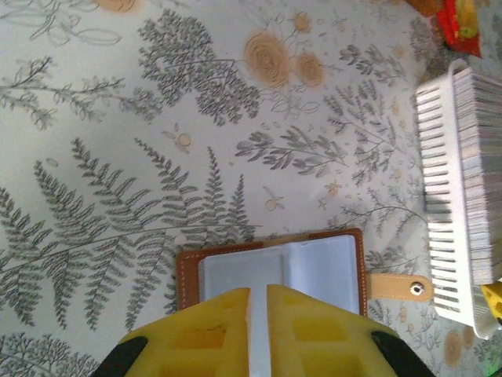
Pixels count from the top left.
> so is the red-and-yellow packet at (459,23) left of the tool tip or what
no
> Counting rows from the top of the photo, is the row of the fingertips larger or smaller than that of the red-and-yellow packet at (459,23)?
larger
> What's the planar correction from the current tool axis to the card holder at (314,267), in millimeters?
right by 41 mm, down by 74 mm
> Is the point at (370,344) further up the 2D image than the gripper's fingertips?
no
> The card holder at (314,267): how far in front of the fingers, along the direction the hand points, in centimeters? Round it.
roughly 10 cm
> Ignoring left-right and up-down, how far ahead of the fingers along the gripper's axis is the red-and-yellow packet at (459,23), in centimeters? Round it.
roughly 35 cm
